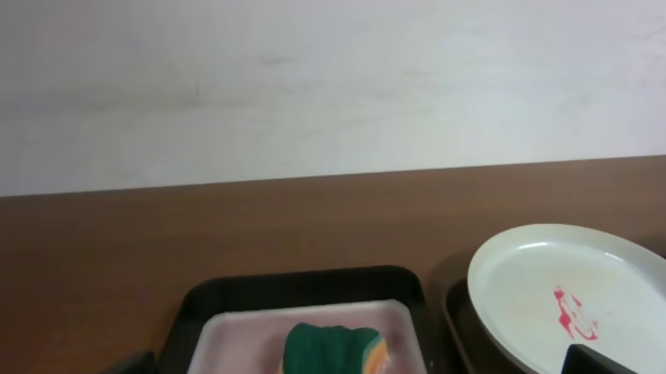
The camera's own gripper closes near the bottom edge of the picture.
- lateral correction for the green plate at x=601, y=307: Right
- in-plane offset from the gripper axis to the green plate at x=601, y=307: Right by 197 millimetres / down by 136 millimetres
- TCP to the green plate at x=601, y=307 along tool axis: 202 millimetres
